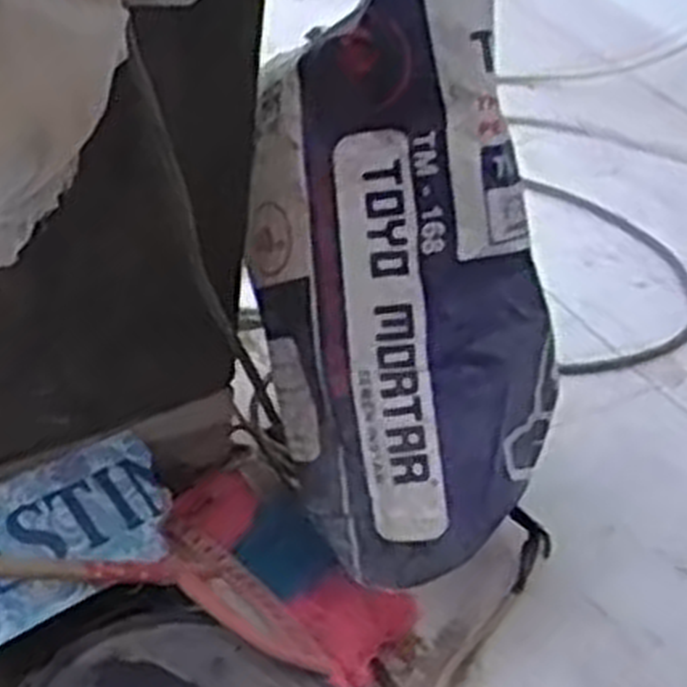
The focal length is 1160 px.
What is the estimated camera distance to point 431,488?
36.39 inches

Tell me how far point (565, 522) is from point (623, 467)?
0.105 metres

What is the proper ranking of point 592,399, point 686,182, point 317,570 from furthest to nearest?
point 686,182 → point 592,399 → point 317,570

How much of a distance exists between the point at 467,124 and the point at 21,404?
0.438m

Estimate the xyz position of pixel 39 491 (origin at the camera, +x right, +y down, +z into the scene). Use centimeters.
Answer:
(-27.4, 13.3, 102.2)

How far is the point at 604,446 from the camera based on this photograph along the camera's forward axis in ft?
4.297

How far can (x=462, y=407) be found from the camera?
0.943m

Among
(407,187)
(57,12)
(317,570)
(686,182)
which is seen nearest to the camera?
(57,12)

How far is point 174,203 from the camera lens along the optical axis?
892 millimetres

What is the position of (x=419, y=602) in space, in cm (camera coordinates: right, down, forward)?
(7.0, 24.2, 108.9)

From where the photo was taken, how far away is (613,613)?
114.3cm

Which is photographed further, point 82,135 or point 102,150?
point 102,150

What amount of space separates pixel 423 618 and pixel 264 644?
162 millimetres

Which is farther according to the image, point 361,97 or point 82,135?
point 361,97

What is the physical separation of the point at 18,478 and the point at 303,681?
314mm

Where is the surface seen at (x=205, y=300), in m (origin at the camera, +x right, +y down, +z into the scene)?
(-0.115, -0.036, 0.971)

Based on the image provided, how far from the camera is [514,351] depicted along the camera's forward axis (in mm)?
969

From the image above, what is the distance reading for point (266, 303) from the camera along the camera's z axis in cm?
102.1

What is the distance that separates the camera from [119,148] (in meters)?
0.852

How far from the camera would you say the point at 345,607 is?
105.5 cm

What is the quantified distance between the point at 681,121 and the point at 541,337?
1019mm

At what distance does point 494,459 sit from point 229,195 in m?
0.316

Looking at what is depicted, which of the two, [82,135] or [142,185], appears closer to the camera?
[82,135]
